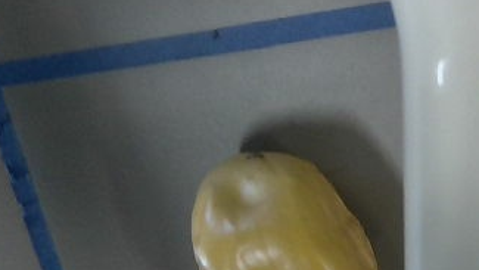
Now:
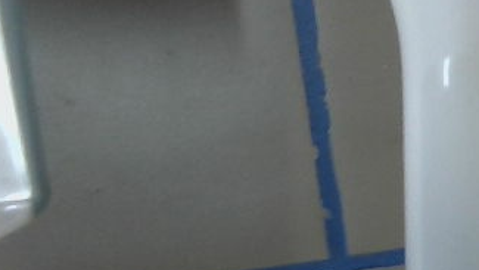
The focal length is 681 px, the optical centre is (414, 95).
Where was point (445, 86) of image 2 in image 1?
moved
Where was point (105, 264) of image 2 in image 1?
out of view
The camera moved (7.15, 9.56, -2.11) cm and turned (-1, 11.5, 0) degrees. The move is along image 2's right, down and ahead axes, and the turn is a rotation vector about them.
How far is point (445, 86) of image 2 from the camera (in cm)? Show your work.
In image 1: it moved, so can't triangulate
Depth ≈ 12.6 cm
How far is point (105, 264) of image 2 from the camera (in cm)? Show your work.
In image 1: out of view, so can't triangulate
Depth ≈ 33.5 cm
